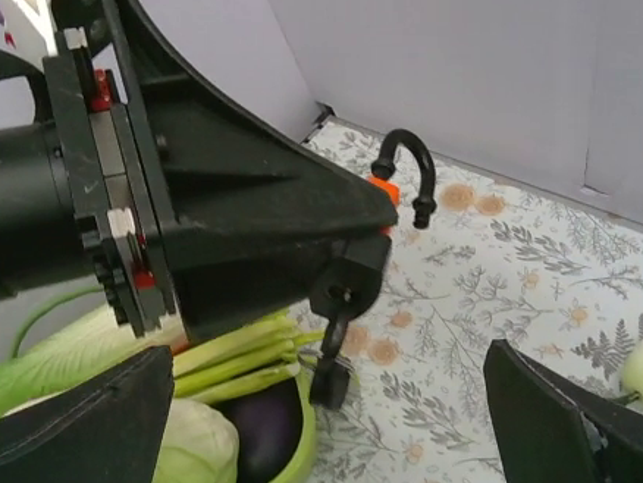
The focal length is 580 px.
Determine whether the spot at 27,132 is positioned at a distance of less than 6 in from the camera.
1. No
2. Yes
1.
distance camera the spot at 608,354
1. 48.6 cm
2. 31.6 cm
1.
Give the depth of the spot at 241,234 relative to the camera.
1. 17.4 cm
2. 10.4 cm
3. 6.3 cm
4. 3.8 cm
1.
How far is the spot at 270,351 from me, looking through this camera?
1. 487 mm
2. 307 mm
1.
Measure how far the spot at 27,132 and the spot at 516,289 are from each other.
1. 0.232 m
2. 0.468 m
2.
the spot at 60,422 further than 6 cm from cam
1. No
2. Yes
2.
